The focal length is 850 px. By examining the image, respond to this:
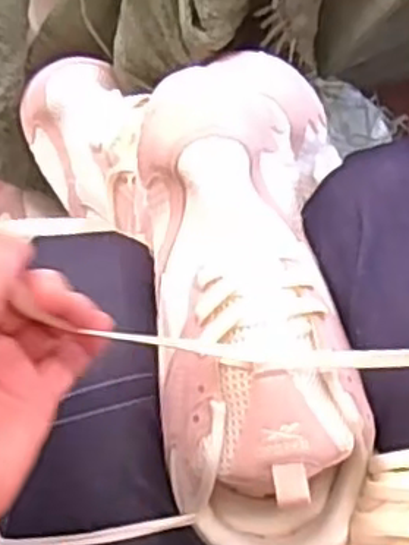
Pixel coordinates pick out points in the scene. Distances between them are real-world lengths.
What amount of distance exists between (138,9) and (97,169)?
10.7 cm

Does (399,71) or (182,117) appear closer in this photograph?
(182,117)

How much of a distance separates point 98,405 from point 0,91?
311mm

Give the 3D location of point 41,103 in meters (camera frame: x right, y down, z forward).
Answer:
(-0.118, -0.122, 0.640)

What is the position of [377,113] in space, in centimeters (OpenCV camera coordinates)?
(13.2, -12.0, 65.5)

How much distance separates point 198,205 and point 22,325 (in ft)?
0.372

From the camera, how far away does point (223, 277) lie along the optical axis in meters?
0.420

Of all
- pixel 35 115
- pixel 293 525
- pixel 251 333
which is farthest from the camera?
pixel 35 115

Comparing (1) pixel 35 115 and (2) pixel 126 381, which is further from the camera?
(1) pixel 35 115

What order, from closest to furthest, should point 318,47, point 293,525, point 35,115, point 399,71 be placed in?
1. point 293,525
2. point 318,47
3. point 35,115
4. point 399,71

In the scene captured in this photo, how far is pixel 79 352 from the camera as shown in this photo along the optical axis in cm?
38.6

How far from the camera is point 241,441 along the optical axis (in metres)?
0.404

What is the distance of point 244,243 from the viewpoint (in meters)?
0.422

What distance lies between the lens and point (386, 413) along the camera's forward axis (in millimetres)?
424

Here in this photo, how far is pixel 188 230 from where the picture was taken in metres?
0.439

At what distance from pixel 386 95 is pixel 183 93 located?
478 mm

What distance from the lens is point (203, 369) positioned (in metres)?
0.417

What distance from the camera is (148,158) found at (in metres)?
0.449

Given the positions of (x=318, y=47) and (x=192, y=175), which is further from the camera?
(x=318, y=47)

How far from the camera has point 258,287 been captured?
16.31 inches

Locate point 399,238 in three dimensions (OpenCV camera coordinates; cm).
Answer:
(10.0, -1.7, 43.4)

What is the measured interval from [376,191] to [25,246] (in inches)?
7.58

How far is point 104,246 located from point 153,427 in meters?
0.103
